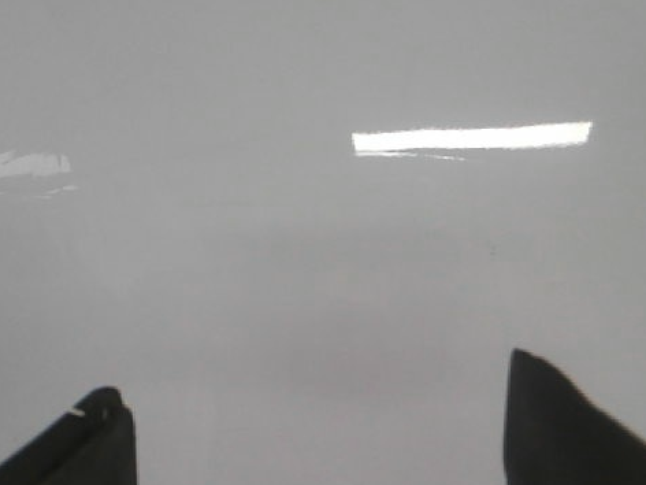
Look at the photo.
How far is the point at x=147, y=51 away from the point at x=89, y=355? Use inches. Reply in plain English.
I get 7.6 inches.
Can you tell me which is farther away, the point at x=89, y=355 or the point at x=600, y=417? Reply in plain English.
The point at x=89, y=355 sits farther back.
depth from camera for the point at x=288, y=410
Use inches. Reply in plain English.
It's about 16.2 inches away.
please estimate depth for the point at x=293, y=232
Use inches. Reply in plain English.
About 15.9 inches.
